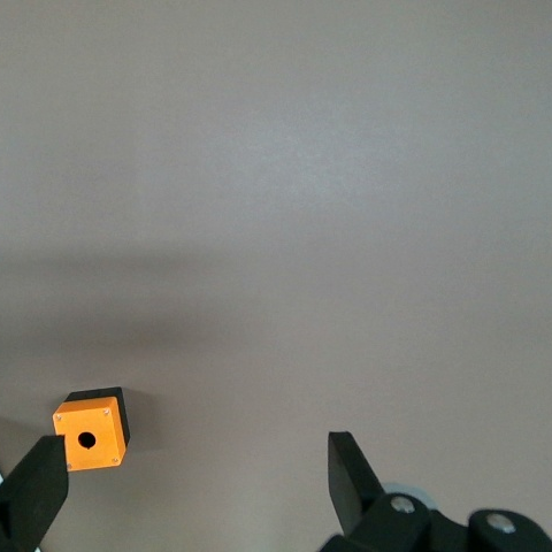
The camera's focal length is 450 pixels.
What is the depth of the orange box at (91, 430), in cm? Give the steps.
True span ≈ 9.5 cm
Edge pixels: (86, 392), (96, 467)
Span in the image = sqrt((96 - 86)^2 + (467 - 392)^2) = 76 px
Distance from the camera = focal length * true span / span in the image = 450 * 9.5 / 76 = 56.2 cm
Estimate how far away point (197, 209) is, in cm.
55.9
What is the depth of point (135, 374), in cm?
59.8
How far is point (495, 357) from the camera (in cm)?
59.4
